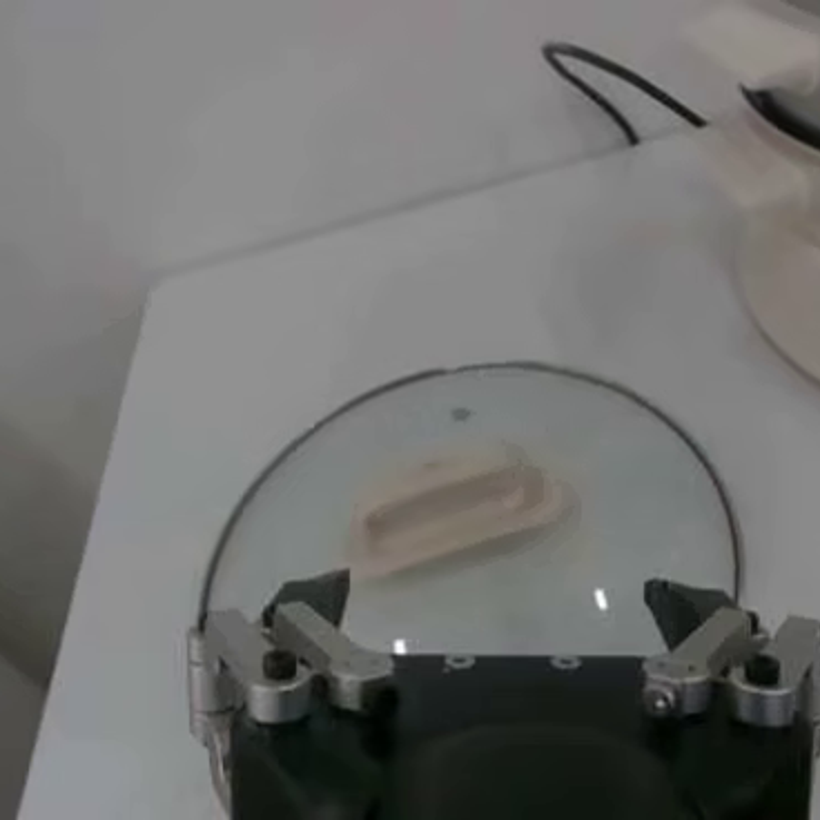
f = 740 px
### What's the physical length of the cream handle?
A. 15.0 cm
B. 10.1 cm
B. 10.1 cm

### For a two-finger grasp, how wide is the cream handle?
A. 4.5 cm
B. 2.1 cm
A. 4.5 cm

